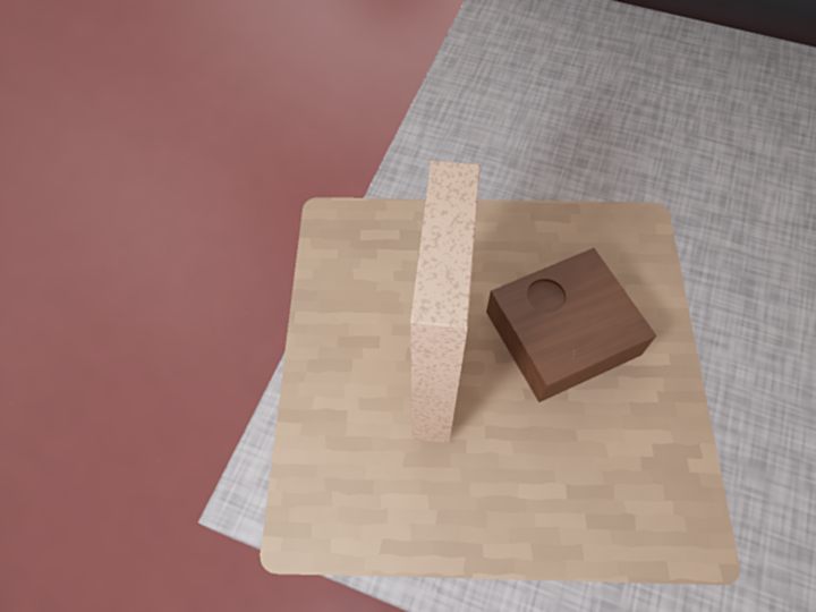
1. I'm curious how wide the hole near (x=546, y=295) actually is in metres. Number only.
0.034
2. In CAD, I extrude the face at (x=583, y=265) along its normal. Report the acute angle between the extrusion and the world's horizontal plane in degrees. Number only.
90
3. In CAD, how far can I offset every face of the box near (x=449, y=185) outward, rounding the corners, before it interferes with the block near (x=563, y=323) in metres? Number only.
0.027
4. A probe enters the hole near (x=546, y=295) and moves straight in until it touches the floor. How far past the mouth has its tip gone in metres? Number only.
0.005
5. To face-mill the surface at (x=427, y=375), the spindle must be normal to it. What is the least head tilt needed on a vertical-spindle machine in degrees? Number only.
90
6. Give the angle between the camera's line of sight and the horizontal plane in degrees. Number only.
62
